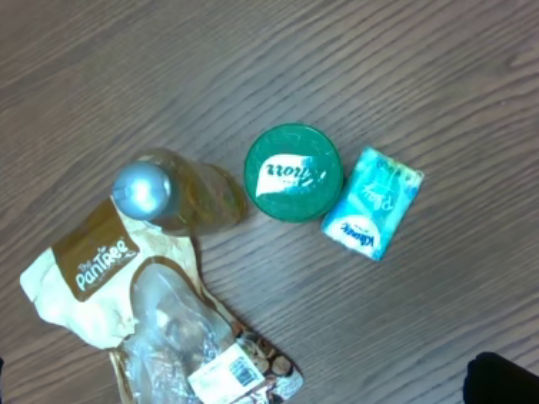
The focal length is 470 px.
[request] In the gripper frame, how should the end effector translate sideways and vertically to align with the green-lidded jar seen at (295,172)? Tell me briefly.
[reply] You'd move 3.1 cm to the right and 3.4 cm down.
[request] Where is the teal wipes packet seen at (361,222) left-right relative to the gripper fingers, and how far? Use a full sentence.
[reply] Lining my fingers up with the teal wipes packet seen at (361,222) takes a sideways move of 8.6 cm to the right.
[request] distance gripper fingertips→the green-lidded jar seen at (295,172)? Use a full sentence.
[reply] From the fingertips, the distance to the green-lidded jar seen at (295,172) comes to 21.4 cm.
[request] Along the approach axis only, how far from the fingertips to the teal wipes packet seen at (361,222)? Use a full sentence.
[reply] The approach-axis offset between the TCP and the teal wipes packet seen at (361,222) is 24.3 cm.
